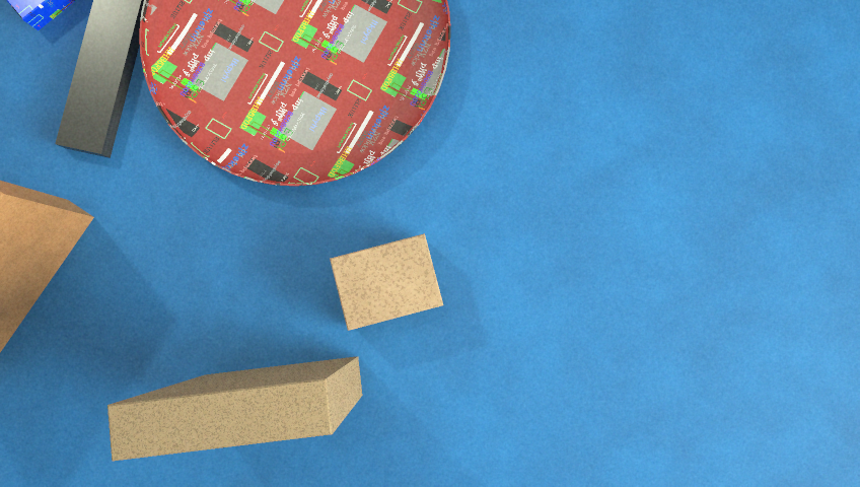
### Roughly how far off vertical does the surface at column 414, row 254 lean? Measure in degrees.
90

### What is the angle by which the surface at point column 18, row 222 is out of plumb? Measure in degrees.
0

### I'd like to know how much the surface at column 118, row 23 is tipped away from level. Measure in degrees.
0

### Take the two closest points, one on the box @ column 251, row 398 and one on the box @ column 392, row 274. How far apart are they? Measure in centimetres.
2

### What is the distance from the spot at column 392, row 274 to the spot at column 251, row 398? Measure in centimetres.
14

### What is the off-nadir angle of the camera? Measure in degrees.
5

